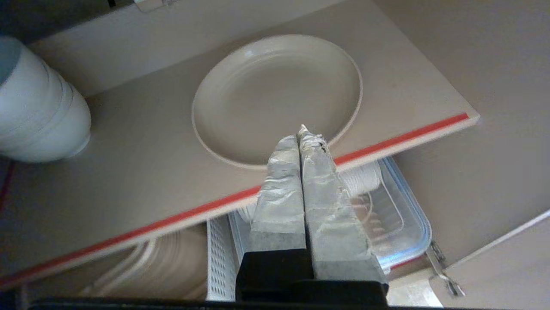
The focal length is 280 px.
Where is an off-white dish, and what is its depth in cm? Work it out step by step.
Position in the image: (285, 84)
Endpoints: (194, 129), (358, 69)
Span in the image = √((358 − 194)² + (129 − 69)²) = 175 px
True span ≈ 20.3 cm
Distance = focal length × true span ÷ span in the image = 280 × 20.3 ÷ 175 = 32.5 cm
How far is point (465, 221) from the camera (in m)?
0.36
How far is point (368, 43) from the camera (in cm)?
36.7
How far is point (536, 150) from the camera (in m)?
0.22
